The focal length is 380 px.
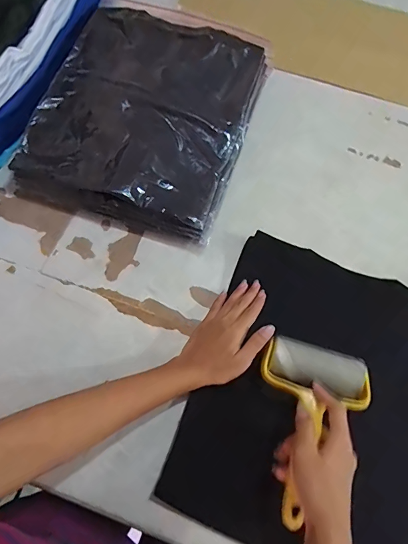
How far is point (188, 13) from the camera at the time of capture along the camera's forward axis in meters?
0.66

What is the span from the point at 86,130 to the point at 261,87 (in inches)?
11.87

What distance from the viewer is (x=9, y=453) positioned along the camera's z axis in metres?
0.29

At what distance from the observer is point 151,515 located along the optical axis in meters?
0.39

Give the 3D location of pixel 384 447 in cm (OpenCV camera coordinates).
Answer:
(23.1, 22.4, 49.6)

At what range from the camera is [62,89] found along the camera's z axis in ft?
1.89

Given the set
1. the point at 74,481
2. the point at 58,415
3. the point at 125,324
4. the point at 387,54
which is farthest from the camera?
the point at 387,54

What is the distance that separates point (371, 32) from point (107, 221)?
0.58 metres

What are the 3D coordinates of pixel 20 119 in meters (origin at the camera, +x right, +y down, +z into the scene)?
(-0.280, -0.233, 0.579)

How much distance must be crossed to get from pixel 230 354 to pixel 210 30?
52.5 cm

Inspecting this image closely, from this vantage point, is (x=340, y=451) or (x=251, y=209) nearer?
(x=340, y=451)

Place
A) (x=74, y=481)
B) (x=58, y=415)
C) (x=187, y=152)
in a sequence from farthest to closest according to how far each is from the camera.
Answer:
(x=187, y=152) → (x=74, y=481) → (x=58, y=415)

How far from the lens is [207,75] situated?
1.953 ft

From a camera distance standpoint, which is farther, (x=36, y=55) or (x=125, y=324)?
(x=36, y=55)

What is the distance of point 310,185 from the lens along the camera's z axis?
1.946ft

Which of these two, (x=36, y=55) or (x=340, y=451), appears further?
(x=36, y=55)

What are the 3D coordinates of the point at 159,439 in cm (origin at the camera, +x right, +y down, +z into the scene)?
(-5.0, 18.7, 42.5)

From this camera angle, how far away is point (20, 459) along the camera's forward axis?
0.961 ft

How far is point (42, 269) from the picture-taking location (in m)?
0.51

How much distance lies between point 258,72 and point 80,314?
18.27 inches

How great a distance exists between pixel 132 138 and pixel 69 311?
0.25 metres

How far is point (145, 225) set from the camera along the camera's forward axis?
530 mm

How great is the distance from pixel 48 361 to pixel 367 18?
2.506ft
